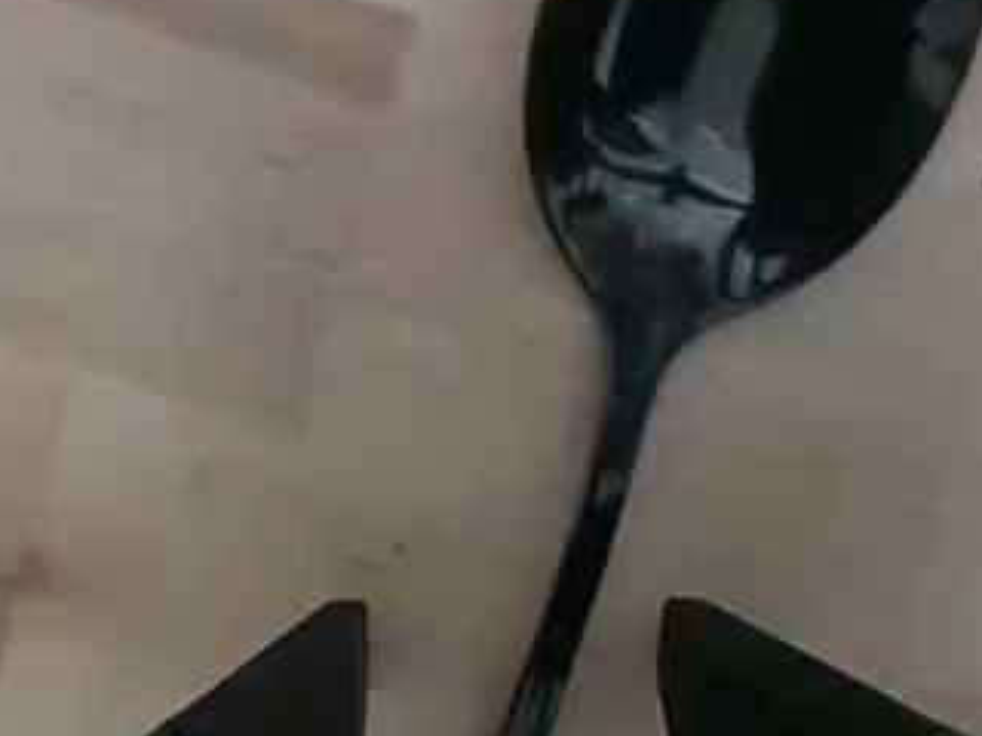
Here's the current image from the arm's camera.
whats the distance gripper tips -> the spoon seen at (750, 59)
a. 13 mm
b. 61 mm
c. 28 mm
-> b
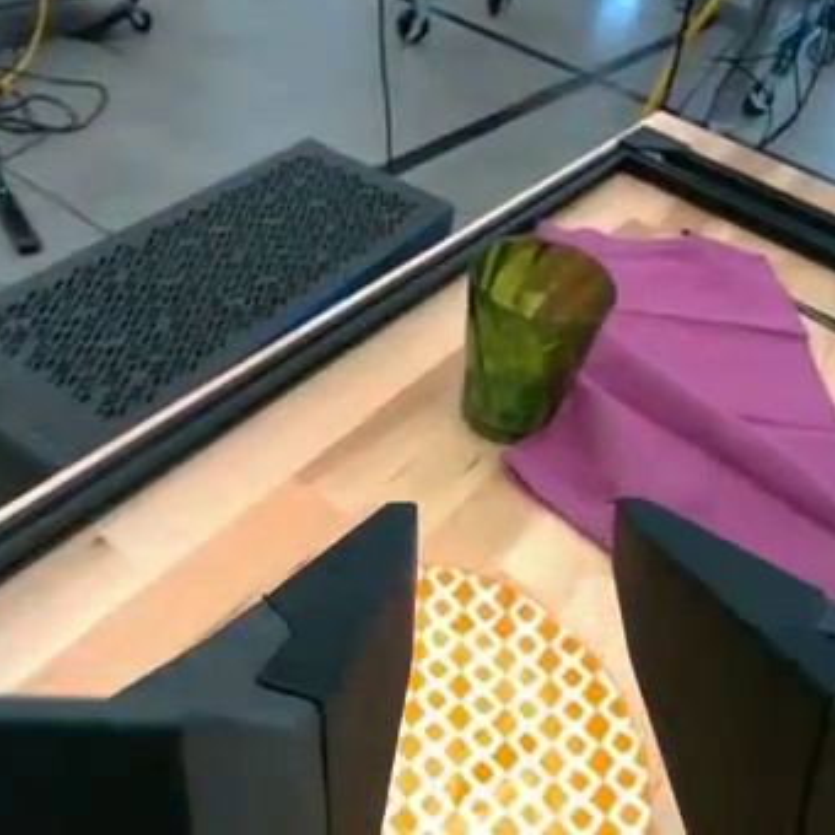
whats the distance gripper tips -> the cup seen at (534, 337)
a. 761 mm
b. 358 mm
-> b
